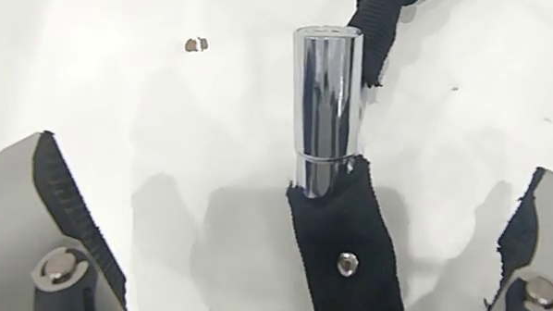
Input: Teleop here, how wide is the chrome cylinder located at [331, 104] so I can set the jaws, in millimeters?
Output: 18 millimeters
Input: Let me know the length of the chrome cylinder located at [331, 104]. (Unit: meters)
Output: Somewhere around 0.045 meters.
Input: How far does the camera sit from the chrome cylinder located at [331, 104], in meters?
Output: Roughly 0.116 meters.
